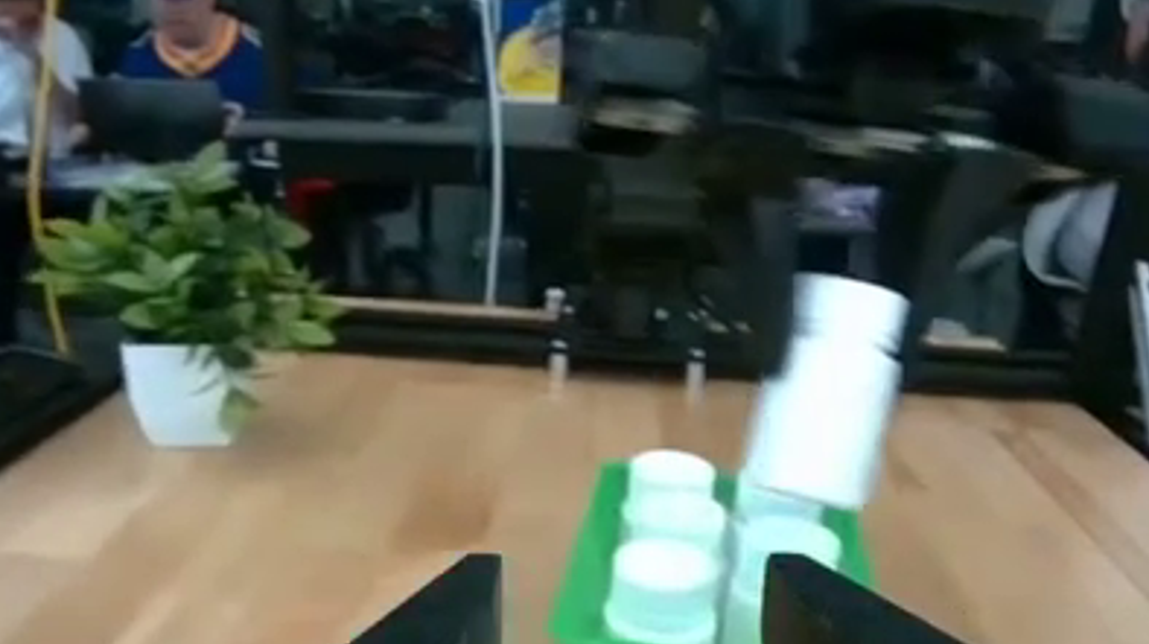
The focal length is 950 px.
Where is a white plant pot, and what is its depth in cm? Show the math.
Location: (179, 380)
Endpoints: (126, 396), (226, 396)
Apparent size = 226 − 126 = 100 px
Real size ≈ 6.3 cm
Distance from the camera = focal length × real size ÷ apparent size = 950 × 6.3 ÷ 100 = 59.9 cm
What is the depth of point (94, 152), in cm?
238.2
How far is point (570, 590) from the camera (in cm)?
34.5
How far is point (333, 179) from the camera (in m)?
1.139
